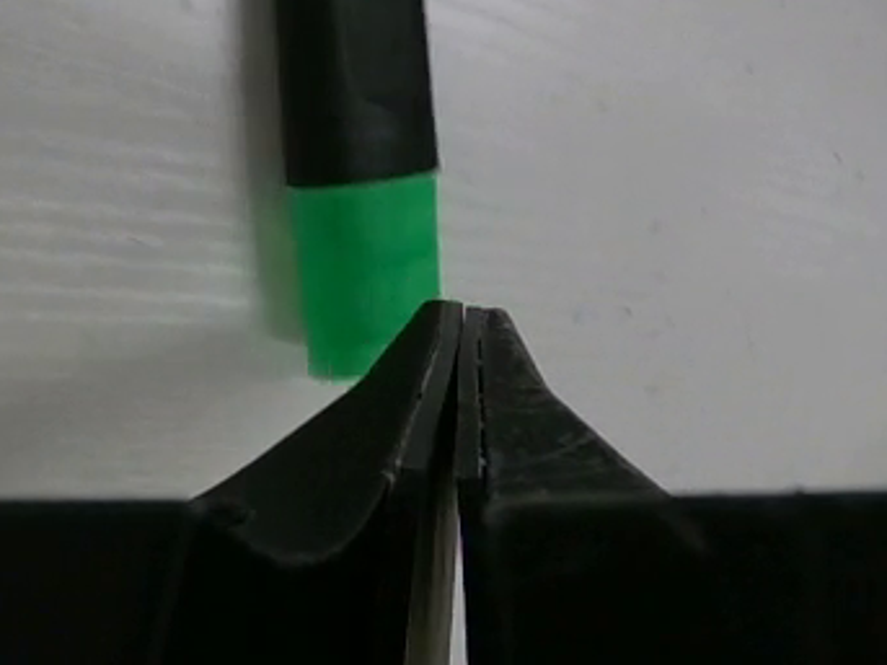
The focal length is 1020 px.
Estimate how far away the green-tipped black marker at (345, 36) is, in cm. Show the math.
Actual span ~ 2.3 cm
Edge pixels: (280, 41), (424, 32)
Span in pixels = sqrt((424 - 280)**2 + (41 - 32)**2) = 144 px
Depth = focal length * actual span / span in pixels = 1020 * 2.3 / 144 = 16.3 cm
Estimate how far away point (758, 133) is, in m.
0.233
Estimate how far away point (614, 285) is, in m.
0.213
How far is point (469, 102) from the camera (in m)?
0.187
